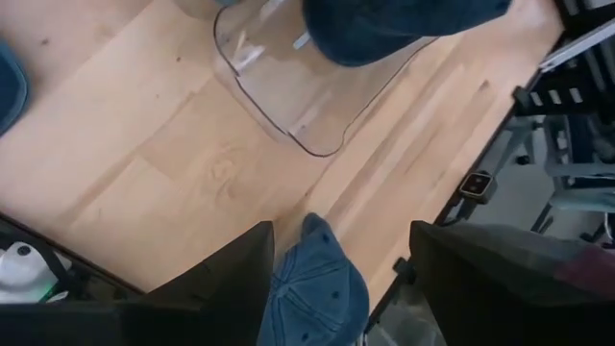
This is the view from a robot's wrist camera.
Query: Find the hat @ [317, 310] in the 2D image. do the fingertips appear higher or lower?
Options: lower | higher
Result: higher
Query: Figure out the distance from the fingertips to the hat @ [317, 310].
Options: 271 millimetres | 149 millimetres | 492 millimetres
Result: 271 millimetres
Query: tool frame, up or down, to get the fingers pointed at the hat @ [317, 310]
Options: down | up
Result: down
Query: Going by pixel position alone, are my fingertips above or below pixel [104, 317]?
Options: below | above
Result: above
